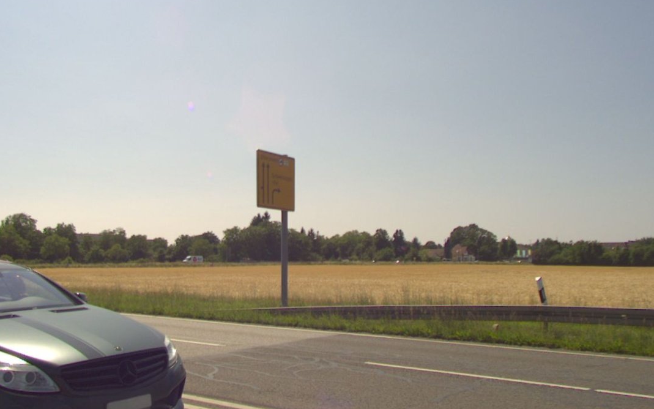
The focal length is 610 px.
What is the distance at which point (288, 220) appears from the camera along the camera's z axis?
2067 centimetres

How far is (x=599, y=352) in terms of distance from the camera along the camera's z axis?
1125 cm

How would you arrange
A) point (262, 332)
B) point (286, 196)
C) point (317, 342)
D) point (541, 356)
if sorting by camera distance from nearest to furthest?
point (541, 356) → point (317, 342) → point (262, 332) → point (286, 196)

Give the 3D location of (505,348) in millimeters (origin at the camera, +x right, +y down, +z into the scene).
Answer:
(3149, 2526, 11570)

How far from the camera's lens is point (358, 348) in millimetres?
10727

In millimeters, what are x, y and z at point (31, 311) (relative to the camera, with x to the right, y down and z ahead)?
(-2869, 1004, 5533)

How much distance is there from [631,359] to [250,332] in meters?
7.07

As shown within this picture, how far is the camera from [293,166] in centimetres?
2108

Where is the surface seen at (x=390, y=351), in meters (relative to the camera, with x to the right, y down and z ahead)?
(1.03, 2.40, 10.39)

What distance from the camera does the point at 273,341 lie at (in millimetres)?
11586

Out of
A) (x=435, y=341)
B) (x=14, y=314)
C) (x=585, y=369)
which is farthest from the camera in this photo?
(x=435, y=341)

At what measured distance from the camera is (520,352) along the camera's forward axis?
35.7ft

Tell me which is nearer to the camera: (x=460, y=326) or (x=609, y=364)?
(x=609, y=364)

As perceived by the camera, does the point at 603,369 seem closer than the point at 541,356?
Yes

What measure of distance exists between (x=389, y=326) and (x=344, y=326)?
1.02m

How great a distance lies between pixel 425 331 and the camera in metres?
12.9

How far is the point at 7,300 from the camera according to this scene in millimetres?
6149

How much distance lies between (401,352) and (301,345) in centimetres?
185

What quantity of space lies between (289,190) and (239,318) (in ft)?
21.9

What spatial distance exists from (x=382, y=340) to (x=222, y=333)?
10.8 feet

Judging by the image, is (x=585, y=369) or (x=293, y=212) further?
(x=293, y=212)

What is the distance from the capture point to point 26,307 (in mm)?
5780

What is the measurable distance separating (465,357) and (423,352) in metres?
0.73
